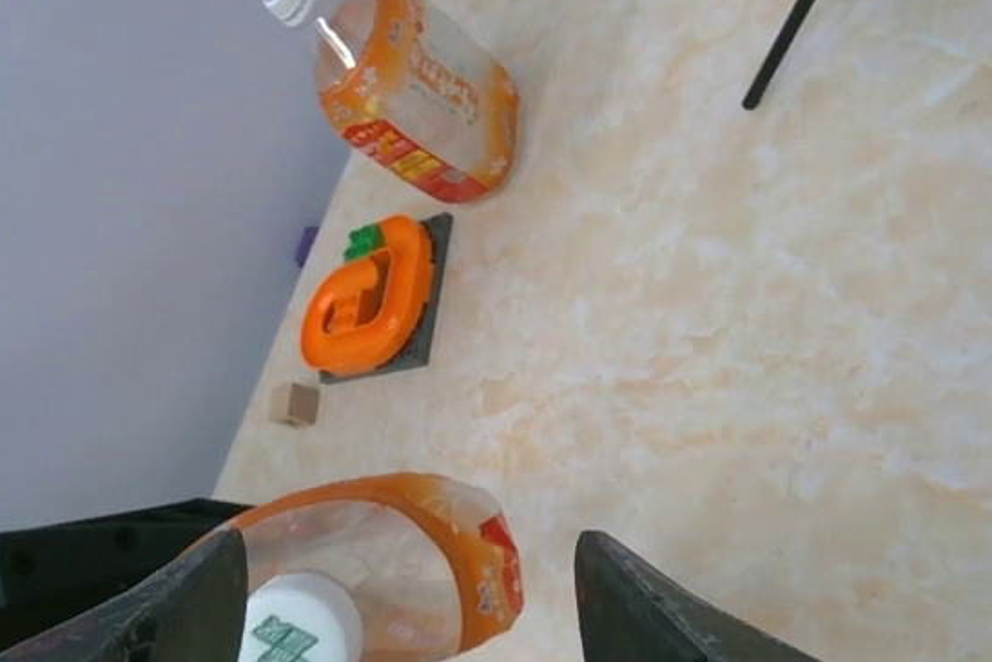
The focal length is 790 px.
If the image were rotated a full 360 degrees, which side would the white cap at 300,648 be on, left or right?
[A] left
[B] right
A
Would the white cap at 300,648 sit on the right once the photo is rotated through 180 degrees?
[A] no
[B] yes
B
